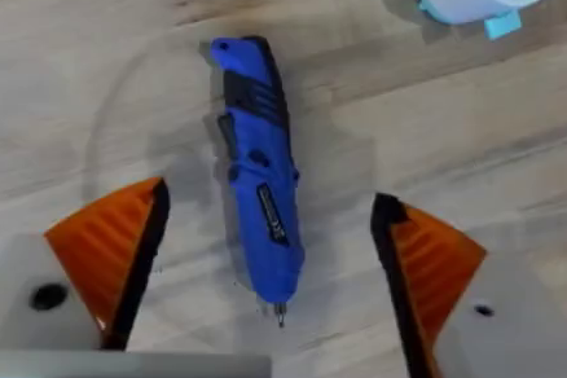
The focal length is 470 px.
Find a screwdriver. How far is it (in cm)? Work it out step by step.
Position in the image: (263, 175)
Edges: (239, 38), (285, 314)
Size in the image = sqrt((285 - 239)**2 + (314 - 38)**2) = 280 px
True size ~ 22.7 cm
Depth = focal length * true size / size in the image = 470 * 22.7 / 280 = 38.1 cm
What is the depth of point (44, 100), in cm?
34.9
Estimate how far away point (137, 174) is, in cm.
36.9
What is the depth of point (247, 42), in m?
0.340
